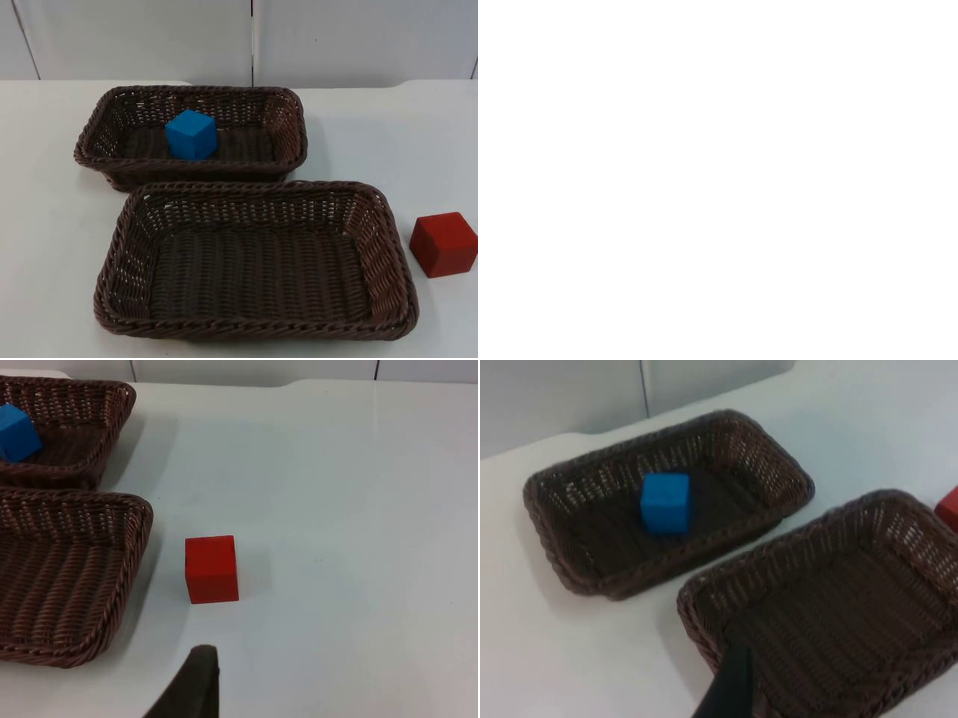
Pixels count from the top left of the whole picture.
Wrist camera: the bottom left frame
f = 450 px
Comparing the spot at (147, 484) and the spot at (72, 624), the more distant object is the spot at (147, 484).
In this image, the depth of the red cube at (212, 571) is roughly 43.2 centimeters.
Ranking the spot at (157, 503) and the spot at (228, 663) by depth, the farther comes out as the spot at (157, 503).
Between the spot at (201, 632) and the spot at (347, 511), the greater distance from the camera belongs to the spot at (347, 511).
The vector from the red cube at (212, 571) to the spot at (157, 503) has a length of 17.5 centimeters.
Straight-line distance, the spot at (347, 511) to the spot at (406, 379): 31.5 centimeters.
The z-distance from the camera to the spot at (406, 379) is 72.0 centimeters.
A straight line from the spot at (147, 484) to the spot at (72, 624) would be 22.1 centimeters long.
